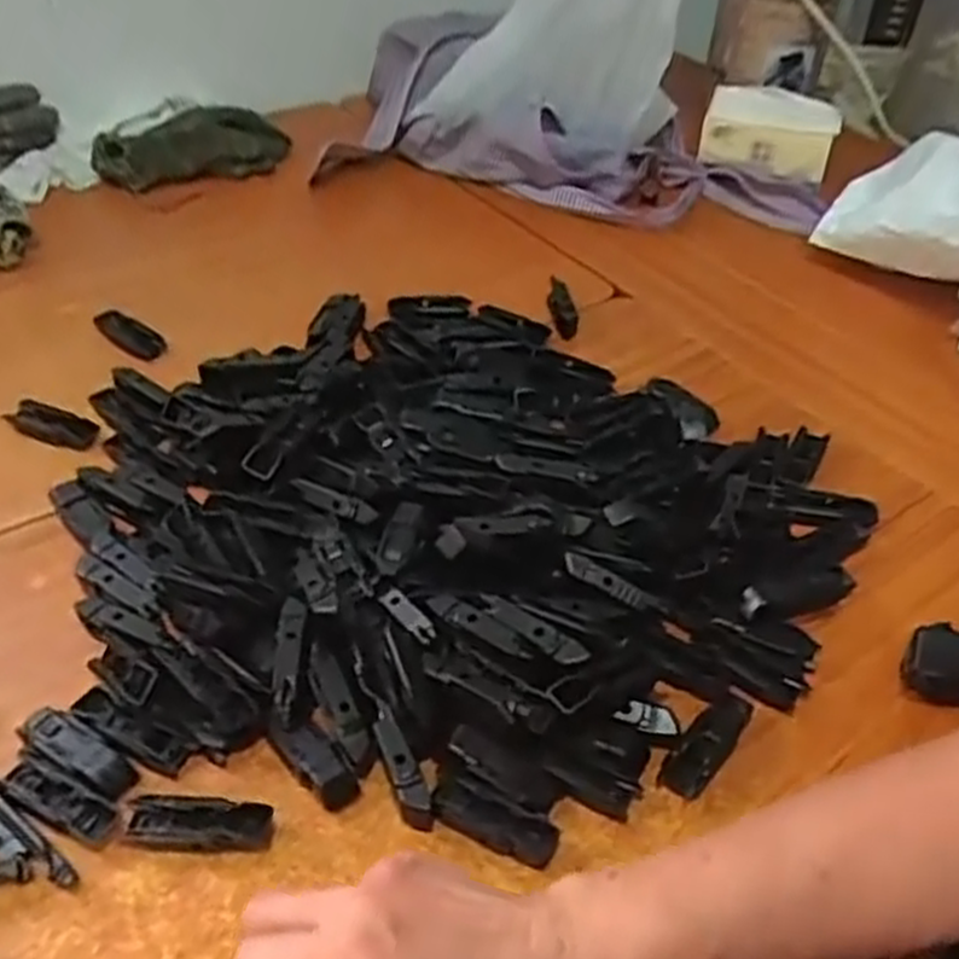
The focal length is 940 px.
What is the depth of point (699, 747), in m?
0.478
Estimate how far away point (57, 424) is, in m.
0.622
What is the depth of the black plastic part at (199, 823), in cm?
43.8
